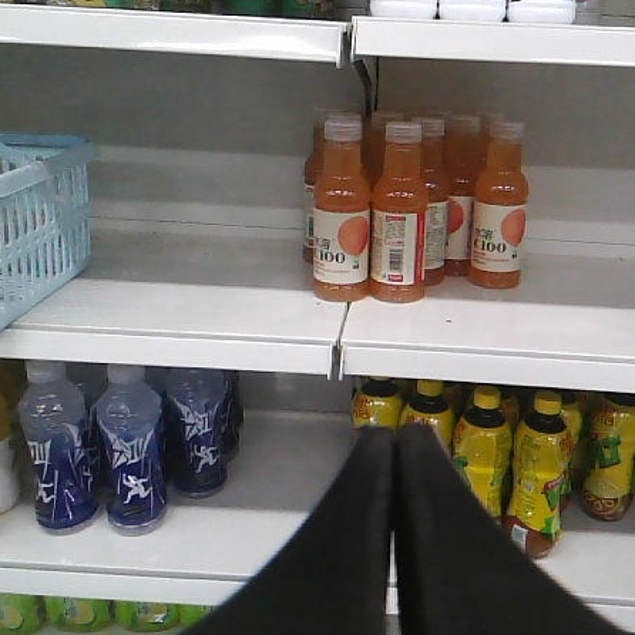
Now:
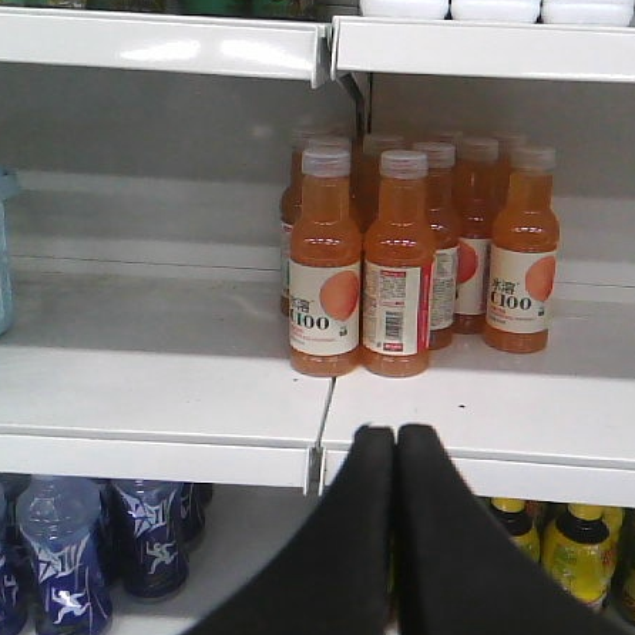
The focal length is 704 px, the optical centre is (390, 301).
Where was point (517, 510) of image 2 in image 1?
[493, 407]
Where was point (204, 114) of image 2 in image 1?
[240, 98]
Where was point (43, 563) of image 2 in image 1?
[116, 452]
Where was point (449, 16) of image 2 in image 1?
[437, 16]
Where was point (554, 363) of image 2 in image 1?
[525, 296]
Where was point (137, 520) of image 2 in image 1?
[188, 426]
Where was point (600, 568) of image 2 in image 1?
[558, 453]
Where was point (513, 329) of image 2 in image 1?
[492, 269]
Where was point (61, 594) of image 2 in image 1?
[130, 478]
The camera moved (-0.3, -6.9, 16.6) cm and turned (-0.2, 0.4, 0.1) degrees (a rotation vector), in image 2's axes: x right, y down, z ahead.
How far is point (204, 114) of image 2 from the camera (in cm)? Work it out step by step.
Same point in image 1: (240, 98)
Lens distortion: small
With the camera's turn undone = (240, 98) rotated by (0.2, -0.4, -0.1) degrees = (234, 95)
Parallax in x = 234 - 204 = 30 px
Pixels from centre = 234 - 390 = -156 px
Depth = (focal length · move right - pixels from centre · move ahead) / parallax = (704 · (-0.3) - (-156) · 16.6) / 30 = (-211.2 - (-2589.6)) / 30 = 2378.4 / 30 = 79.3 cm
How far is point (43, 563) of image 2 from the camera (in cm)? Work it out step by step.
Same point in image 1: (116, 452)
Lens distortion: small
With the camera's turn undone = (116, 452) rotated by (0.2, -0.4, -0.1) degrees = (111, 450)
Parallax in y = 450 - 563 = -113 px
Pixels from centre = 450 - 301 = 149 px
Depth = (focal length · move down - pixels from centre · move ahead) / parallax = (704 · (-6.9) - 149 · 16.6) / (-113) = (-4857.6 - 2473.4) / (-113) = -7331 / (-113) = 64.9 cm
